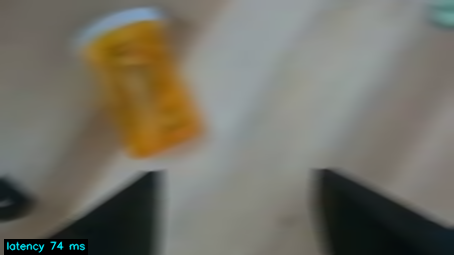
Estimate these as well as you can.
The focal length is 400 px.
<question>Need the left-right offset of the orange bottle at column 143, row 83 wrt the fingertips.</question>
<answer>Left by 4.1 cm.</answer>
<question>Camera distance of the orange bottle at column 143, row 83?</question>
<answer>About 21.9 cm.</answer>
